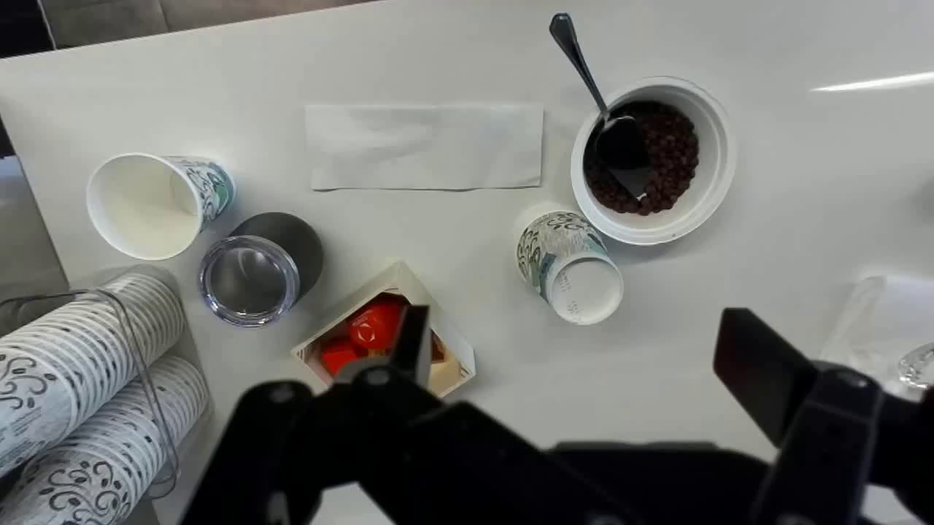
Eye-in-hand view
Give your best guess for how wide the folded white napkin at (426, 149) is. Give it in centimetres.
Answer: 8.3cm
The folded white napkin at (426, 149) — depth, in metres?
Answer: 0.537m
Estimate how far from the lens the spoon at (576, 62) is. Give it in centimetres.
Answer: 49.6cm
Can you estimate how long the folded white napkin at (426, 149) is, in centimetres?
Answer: 23.5cm
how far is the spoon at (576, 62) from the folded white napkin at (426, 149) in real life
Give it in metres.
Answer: 0.165m
